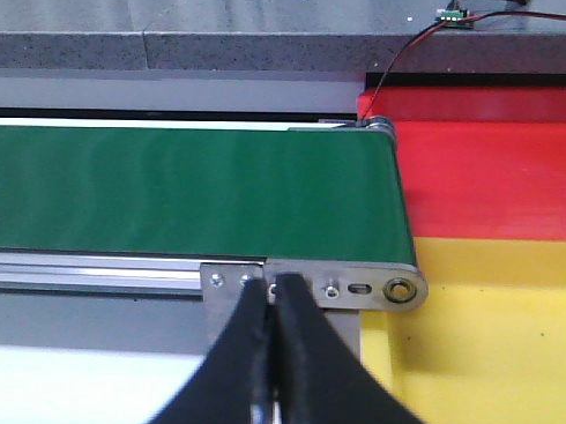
Hand cam up/down from the gripper axis for the yellow tray near 526,352:
Down.
distance from fingertips to the flat green belt near 146,191:
24.8 cm.
the red tray near 526,179 forward offset from the fingertips along the gripper's pointing direction:
34.4 cm.
the red tray near 526,179 side relative to gripper (left/right):
Right.
the yellow tray near 526,352 along-axis offset from fingertips:
16.4 cm.
the silver metal rail near 52,272 distance (gripper tips):
22.2 cm.
L/R of the yellow tray near 526,352 w.r.t. gripper:
Right.
